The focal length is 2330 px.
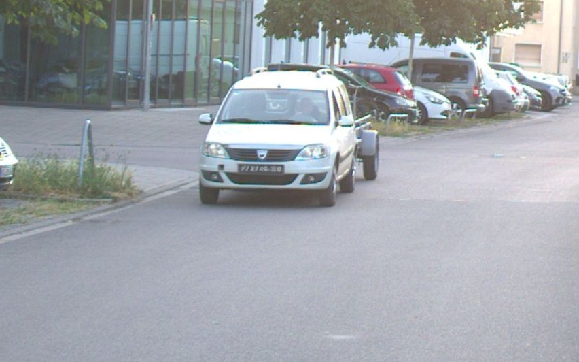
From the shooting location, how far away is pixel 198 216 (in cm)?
2727

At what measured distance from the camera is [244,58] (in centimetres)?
6709

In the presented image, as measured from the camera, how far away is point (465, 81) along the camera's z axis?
66724mm

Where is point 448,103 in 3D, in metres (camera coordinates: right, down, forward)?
(4.25, -2.03, 61.85)

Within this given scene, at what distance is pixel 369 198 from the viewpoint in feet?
101

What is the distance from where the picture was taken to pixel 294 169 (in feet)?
94.2

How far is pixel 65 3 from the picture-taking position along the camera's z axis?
94.0 feet

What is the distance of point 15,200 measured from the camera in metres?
28.1

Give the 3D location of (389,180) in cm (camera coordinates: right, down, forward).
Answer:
(150, 0, 3509)

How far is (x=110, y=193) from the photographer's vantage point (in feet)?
94.4

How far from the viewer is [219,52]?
241 feet
